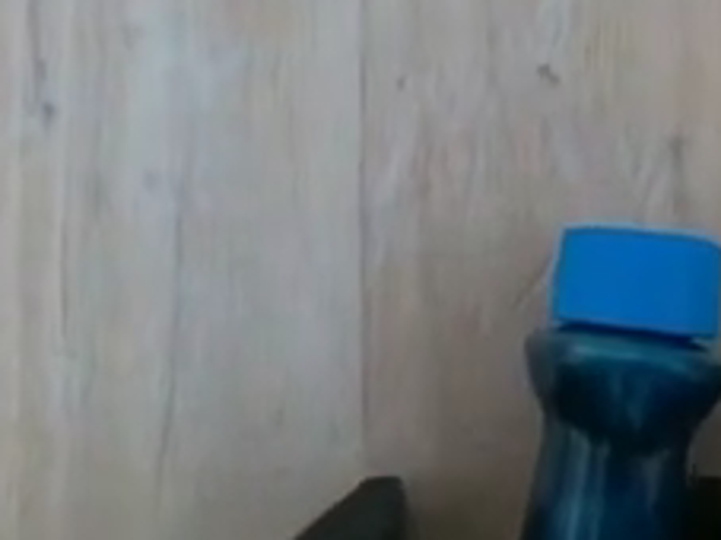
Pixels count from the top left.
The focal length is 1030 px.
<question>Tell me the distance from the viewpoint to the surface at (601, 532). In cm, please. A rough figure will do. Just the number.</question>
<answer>8</answer>
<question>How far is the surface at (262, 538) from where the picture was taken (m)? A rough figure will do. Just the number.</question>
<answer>0.10</answer>
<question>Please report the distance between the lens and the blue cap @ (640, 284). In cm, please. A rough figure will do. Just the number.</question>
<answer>8</answer>
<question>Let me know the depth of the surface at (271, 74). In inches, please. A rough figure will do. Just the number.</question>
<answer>4</answer>
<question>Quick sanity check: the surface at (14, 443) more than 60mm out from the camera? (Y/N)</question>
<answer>Y.</answer>
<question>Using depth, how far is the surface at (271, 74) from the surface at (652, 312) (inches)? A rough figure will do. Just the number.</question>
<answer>2</answer>
